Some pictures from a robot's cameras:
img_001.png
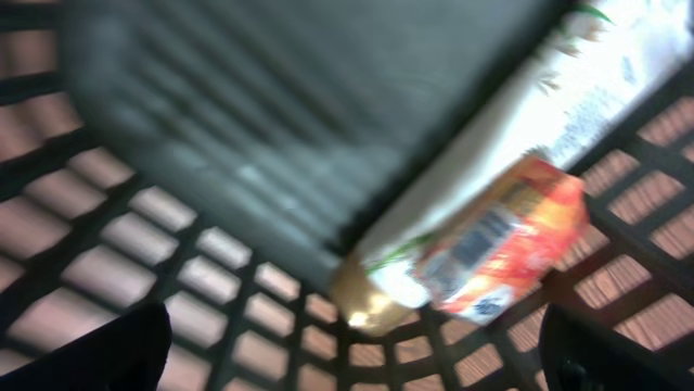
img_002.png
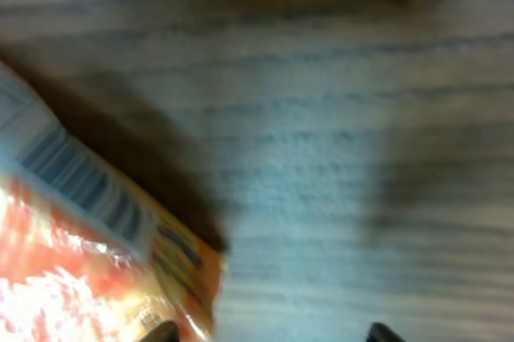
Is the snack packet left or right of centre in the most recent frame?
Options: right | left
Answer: left
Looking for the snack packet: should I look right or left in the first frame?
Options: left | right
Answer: right
